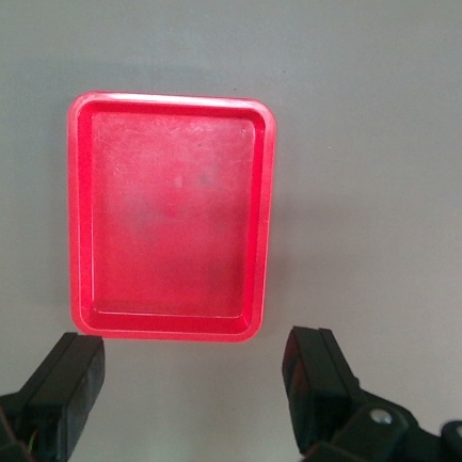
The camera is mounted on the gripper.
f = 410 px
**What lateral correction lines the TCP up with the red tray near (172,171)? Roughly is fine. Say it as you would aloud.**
six centimetres left

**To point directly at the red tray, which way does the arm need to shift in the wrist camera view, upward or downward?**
up

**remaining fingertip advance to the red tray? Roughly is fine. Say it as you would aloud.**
forty-one centimetres

